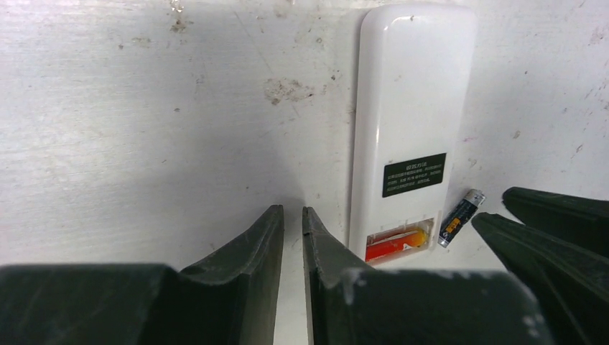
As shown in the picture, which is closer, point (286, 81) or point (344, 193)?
point (286, 81)

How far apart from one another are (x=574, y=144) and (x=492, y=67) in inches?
4.72

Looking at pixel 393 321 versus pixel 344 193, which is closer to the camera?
pixel 393 321

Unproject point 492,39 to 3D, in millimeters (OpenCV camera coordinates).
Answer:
(99, -72, 161)

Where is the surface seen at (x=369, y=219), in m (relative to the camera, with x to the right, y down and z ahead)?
(0.033, 0.021, 0.154)

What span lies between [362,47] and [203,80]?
67 mm

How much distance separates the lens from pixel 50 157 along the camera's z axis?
0.11 meters

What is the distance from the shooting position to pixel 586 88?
206 millimetres

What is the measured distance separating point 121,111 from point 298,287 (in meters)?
0.13

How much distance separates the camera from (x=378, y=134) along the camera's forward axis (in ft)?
0.44

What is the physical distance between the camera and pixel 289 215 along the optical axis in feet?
0.51

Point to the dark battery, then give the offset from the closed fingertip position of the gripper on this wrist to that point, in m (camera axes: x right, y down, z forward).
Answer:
(461, 216), offset (0.106, 0.009, 0.048)

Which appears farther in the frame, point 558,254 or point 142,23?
point 558,254

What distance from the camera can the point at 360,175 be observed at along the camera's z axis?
14.8 centimetres

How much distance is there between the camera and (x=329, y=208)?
164 mm

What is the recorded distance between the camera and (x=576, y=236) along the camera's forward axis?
0.15m

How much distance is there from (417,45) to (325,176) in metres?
0.07

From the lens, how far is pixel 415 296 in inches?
1.24
